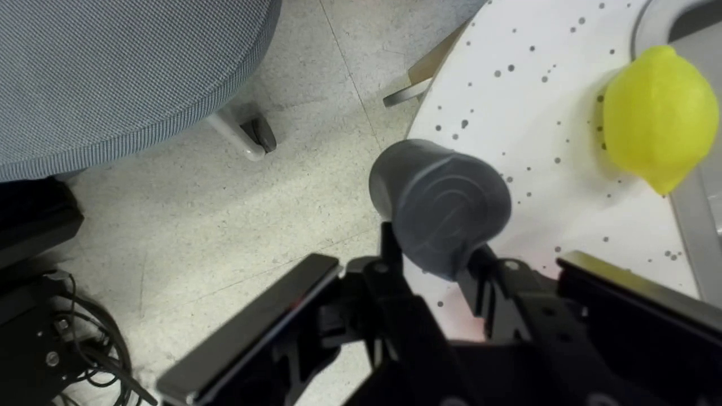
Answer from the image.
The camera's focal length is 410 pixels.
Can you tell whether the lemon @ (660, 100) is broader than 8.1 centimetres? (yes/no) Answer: No
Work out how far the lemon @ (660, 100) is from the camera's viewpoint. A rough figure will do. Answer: Roughly 16 centimetres from the viewpoint.
